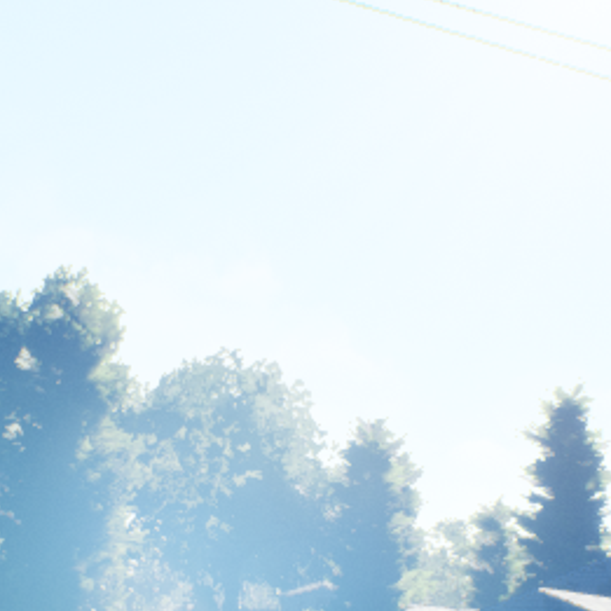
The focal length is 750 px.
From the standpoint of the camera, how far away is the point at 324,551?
71.0 m

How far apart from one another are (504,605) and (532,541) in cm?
2741

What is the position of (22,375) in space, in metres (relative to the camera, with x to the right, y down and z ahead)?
(-19.19, 4.99, 49.54)

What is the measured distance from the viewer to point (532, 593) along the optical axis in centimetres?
3247

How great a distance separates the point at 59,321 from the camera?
27.7 metres

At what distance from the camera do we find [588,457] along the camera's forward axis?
6221cm

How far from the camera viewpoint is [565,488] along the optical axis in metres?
60.5

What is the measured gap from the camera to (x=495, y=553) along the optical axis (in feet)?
227

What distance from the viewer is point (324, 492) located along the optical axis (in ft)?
225

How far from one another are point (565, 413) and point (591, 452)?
3.82 metres

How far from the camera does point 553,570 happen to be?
5748 centimetres

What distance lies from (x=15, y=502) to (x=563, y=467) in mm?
48466

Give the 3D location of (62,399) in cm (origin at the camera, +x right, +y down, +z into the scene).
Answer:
(-874, 348, 2617)

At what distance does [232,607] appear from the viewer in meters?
72.6

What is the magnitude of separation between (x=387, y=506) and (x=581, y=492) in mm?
24657

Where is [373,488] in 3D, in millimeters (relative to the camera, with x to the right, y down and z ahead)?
(3663, 10076, 39686)

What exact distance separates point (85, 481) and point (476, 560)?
54.4 metres
